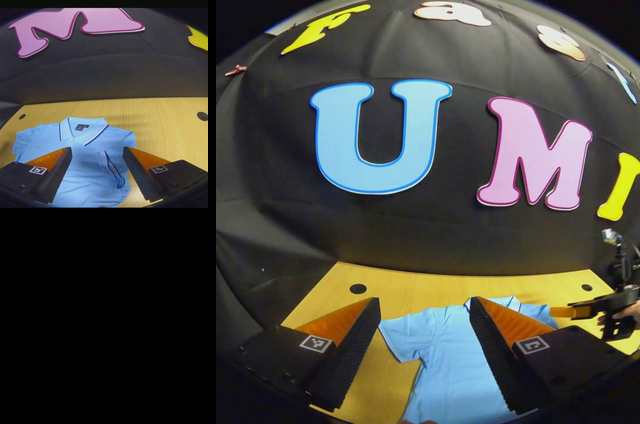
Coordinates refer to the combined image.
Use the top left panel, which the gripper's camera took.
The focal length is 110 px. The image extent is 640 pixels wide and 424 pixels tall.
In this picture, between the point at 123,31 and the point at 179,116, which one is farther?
the point at 179,116

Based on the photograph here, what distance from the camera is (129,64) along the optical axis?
30.1 centimetres

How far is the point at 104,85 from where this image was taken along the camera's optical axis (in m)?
0.396

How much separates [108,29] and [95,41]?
0.055m

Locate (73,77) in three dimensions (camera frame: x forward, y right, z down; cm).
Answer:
(36.7, -11.1, -11.3)

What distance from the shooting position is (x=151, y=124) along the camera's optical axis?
0.311 metres

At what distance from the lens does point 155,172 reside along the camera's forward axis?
0.203 feet

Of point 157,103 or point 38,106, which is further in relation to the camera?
point 38,106

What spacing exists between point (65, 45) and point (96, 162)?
0.383 metres

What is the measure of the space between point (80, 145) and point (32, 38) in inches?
16.17

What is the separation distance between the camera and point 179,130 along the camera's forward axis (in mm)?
263

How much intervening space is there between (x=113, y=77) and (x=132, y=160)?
310 mm

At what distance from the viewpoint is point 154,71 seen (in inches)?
12.21

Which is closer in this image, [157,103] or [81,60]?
[81,60]

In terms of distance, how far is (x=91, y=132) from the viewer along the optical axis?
1.039 feet

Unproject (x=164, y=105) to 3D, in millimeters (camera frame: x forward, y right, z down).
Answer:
(370, 246, 5)

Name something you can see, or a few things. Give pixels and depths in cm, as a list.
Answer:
- wooden tabletop (173, 135): 25.5 cm

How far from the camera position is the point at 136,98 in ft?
1.446
